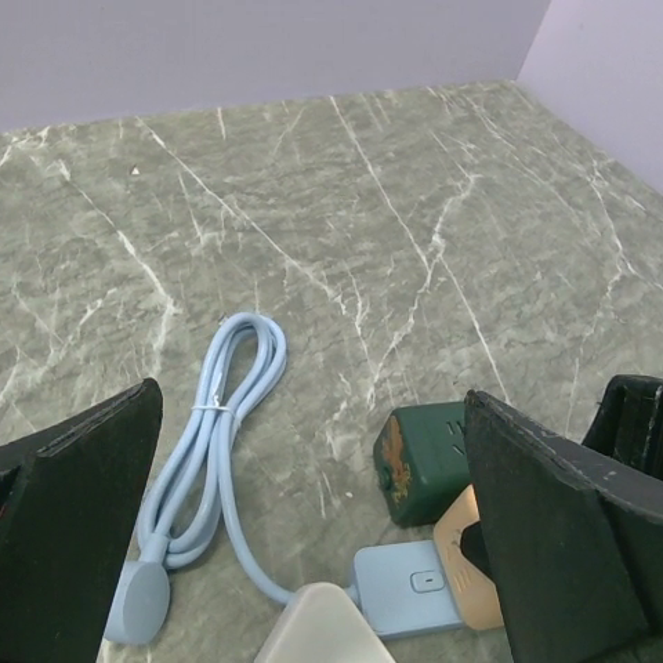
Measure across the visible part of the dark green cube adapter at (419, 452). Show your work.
Physical size: about 7.1 cm
Endpoints: (416, 406), (425, 523)
Size in pixels = sqrt((425 - 416)^2 + (523 - 406)^2) = 117 px
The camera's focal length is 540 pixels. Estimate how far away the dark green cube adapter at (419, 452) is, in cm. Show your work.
Depth = focal length * physical size / size in pixels = 540 * 7.1 / 117 = 32.8 cm
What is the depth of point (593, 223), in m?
0.61
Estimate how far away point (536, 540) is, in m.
0.10
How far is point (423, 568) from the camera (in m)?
0.29
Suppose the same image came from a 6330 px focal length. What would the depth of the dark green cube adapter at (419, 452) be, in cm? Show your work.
Depth = focal length * physical size / size in pixels = 6330 * 7.1 / 117 = 384.1 cm
